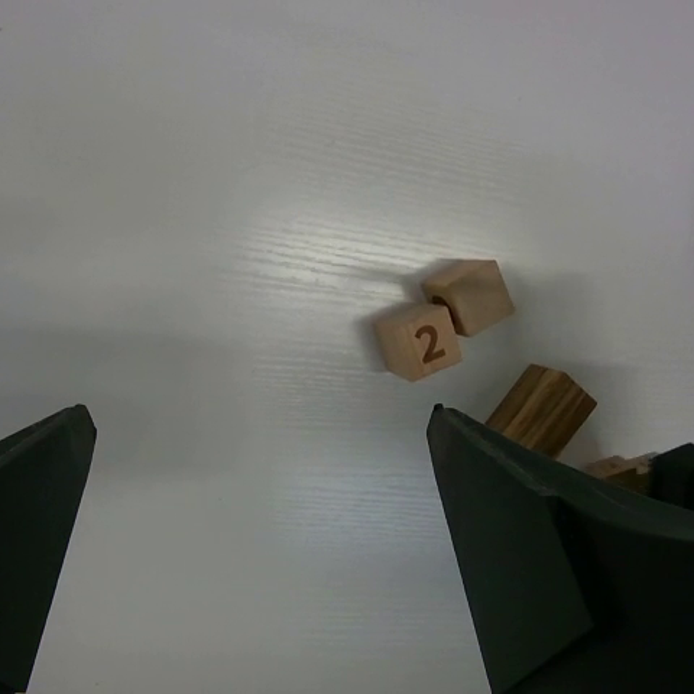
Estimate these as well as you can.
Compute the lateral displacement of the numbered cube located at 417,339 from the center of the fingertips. 7.4 cm right
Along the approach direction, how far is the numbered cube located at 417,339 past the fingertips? around 10.1 cm
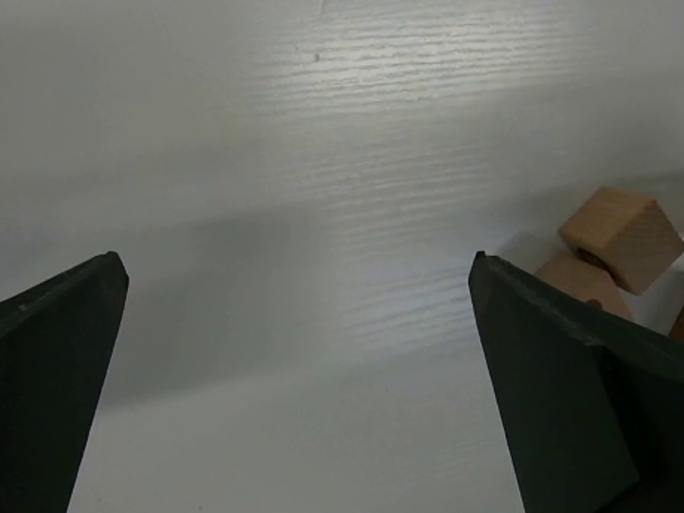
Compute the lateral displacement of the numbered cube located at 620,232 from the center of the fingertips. 12.6 cm right
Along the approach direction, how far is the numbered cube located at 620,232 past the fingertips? around 5.4 cm
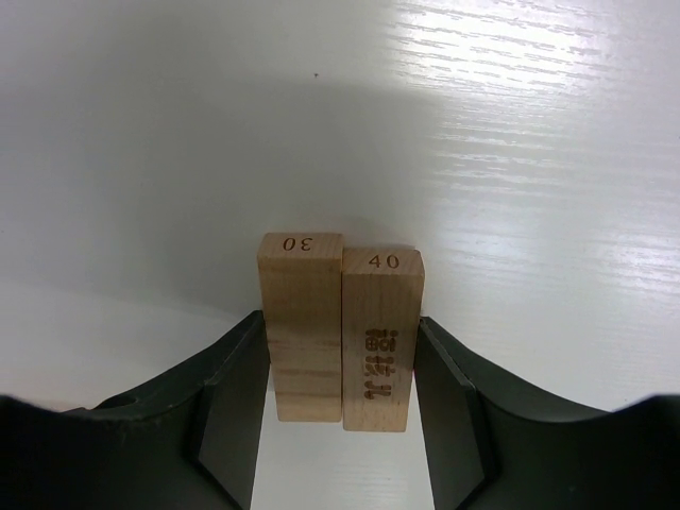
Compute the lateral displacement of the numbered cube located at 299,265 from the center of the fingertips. 1.1 cm left
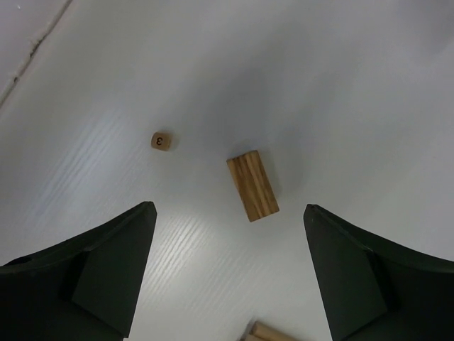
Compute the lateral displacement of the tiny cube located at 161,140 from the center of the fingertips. 6.2 cm left
